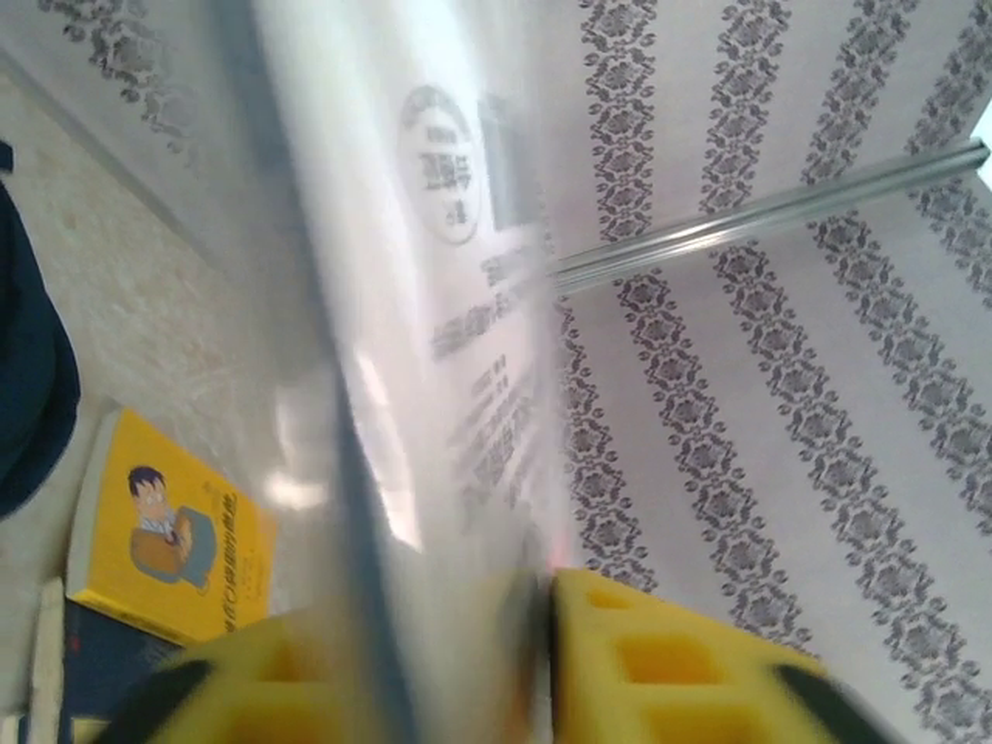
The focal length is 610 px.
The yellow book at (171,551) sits 0.435 meters from the gripper's fingertips.
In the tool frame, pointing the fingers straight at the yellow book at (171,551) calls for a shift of 0.236 meters left and 0.240 meters down.
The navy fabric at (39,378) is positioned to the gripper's left.
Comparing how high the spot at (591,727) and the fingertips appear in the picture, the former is lower.
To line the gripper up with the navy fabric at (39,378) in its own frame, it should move 0.228 meters left and 0.063 meters down.
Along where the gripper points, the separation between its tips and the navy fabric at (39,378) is 0.202 meters.
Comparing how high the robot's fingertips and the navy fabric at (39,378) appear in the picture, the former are lower.
